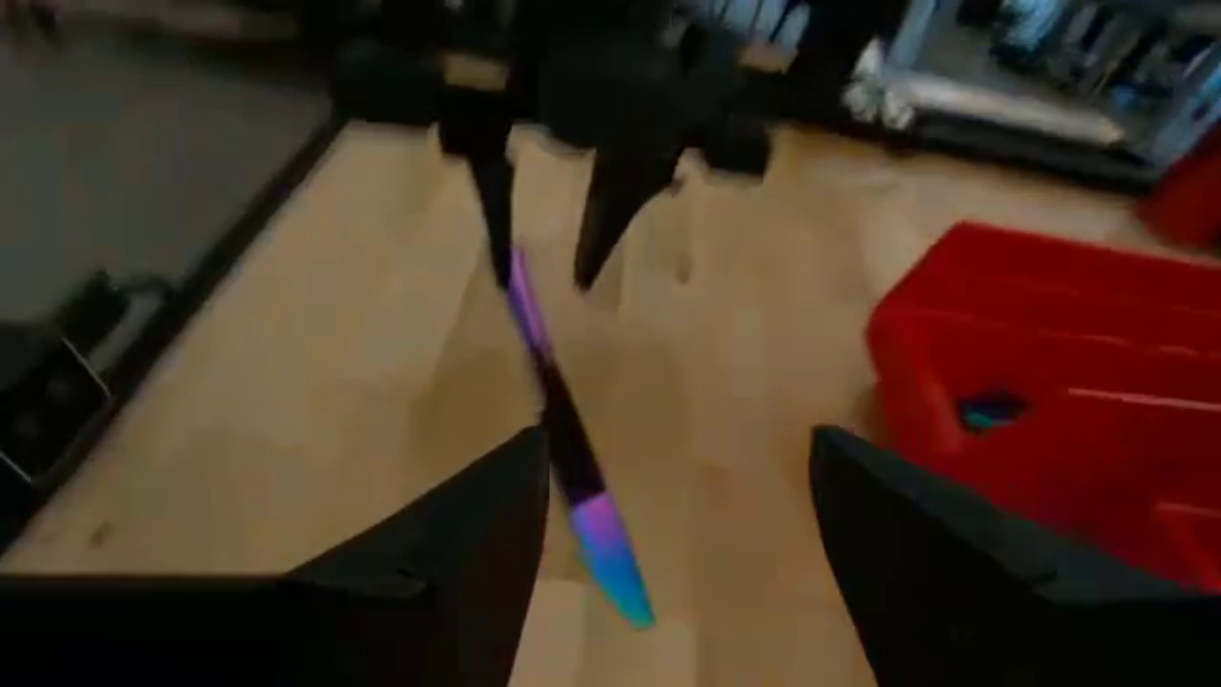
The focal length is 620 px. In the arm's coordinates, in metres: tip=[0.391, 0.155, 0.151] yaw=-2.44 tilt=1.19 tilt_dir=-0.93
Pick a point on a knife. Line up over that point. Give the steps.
Knife: pixel (563, 430)
Going straight down, the gripper lands: below the image
Gap right in the image ≈ -0.015 m
Gap up in the image ≈ 0.117 m
Image right, in the arm's axes = (cos(yaw), sin(yaw)) = (cos(-2.44), sin(-2.44)) = (-0.764, -0.645)
Image up, in the arm's axes = (-sin(yaw), cos(yaw)) = (0.645, -0.764)
Move = gap right · image right + gap up · image up = -0.015 · (-0.764, -0.645) + 0.117 · (0.645, -0.764) = (0.087, -0.080) m
New position = tip + move = (0.391, 0.155) + (0.087, -0.080) = (0.478, 0.075) m
Length of the move = √(0.087² + (-0.080)²) = 0.118 m
Lined up before the move (within 0.02 m)? 0.118 ≥ 0.02, so no
